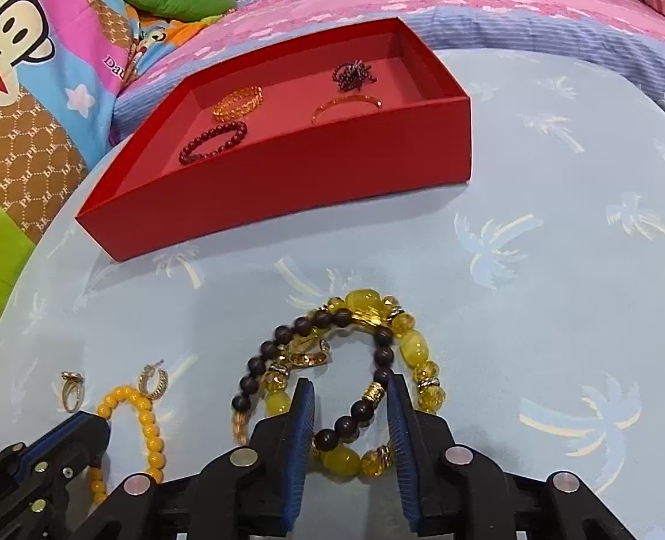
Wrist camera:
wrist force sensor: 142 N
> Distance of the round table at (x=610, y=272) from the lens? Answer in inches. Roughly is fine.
5in or so.
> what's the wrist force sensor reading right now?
the wrist force sensor reads 142 N.
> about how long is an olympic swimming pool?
an olympic swimming pool is 50 meters long.
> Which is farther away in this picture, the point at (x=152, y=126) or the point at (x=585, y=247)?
The point at (x=152, y=126) lies farther out.
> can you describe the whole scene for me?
several pieces of jewelry, including yellow and dark beaded bracelets, are lying on a light blue surface with a palm tree print. a red open box behind them holds a few more pieces, and black gripper parts reach in from the bottom. colorful fabric with cartoon and pink designs shows in the background.
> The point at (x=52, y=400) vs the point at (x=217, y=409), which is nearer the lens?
The point at (x=217, y=409) is nearer.
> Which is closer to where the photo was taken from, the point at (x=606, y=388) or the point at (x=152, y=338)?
The point at (x=606, y=388) is nearer the lens.
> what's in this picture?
a robot's black grippers are reaching toward beaded bracelets and other jewelry on a pale blue surface, with a red box holding more pieces behind them.
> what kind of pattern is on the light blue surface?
it has a palm tree pattern in white, blue and pale yellow.
